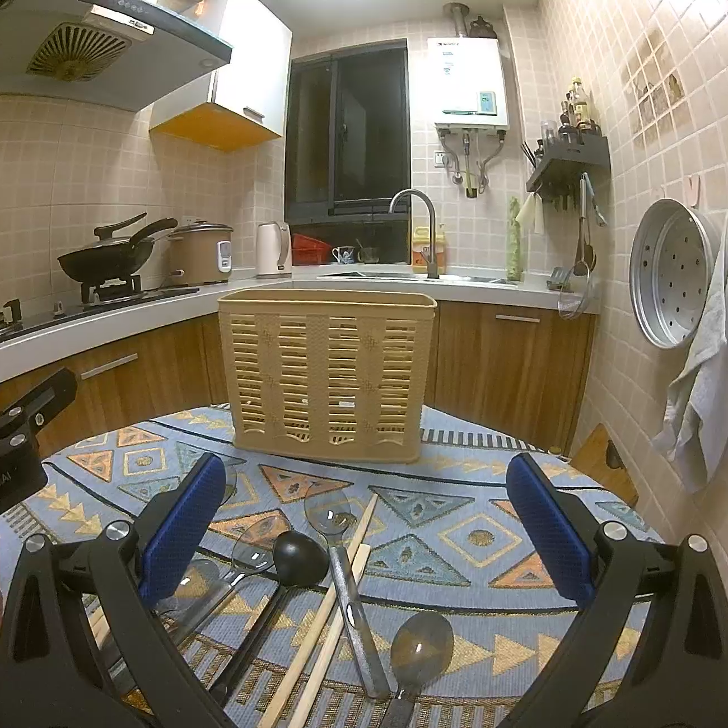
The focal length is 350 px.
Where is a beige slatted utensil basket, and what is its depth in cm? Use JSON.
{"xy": [325, 372], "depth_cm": 28.7}
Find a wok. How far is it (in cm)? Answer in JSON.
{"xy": [111, 259], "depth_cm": 67.7}
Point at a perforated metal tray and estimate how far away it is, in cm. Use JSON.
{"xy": [655, 289], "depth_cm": 50.8}
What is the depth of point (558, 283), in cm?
101.3
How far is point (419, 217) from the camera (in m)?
1.516
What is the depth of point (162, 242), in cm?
116.4
